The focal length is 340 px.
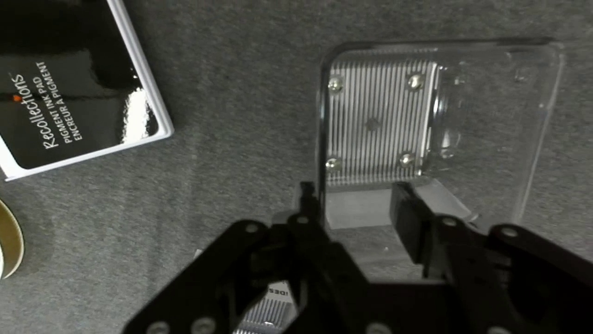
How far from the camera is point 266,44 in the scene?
20.6 cm

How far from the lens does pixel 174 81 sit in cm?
21.4

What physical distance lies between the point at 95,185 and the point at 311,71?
17.2 centimetres

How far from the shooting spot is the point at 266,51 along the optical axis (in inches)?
8.14

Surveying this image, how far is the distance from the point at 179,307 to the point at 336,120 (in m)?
0.15

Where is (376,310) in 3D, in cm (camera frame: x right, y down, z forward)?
(1.7, 3.1, 7.4)

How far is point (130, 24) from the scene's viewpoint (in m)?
0.19

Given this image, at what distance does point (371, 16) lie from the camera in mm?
199

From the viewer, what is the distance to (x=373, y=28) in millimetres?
202

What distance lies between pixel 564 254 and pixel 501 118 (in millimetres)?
137

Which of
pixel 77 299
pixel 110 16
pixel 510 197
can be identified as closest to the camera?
pixel 110 16

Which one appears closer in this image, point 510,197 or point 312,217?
point 312,217

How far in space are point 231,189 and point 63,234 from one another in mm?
136

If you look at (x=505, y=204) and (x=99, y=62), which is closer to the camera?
(x=99, y=62)

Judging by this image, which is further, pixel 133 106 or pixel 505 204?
pixel 505 204

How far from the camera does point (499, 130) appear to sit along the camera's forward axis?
0.732 feet

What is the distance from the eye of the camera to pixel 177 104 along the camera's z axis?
21.9 centimetres

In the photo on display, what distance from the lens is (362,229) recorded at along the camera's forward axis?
9.90 inches

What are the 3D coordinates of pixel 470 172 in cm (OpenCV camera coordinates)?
(12.0, 0.3, 23.4)

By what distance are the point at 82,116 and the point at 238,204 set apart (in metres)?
0.11

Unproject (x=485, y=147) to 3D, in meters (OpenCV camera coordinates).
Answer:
(0.126, -0.014, 0.228)

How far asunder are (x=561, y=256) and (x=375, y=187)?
12.8 centimetres

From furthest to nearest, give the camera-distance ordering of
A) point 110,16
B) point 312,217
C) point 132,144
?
point 132,144
point 110,16
point 312,217
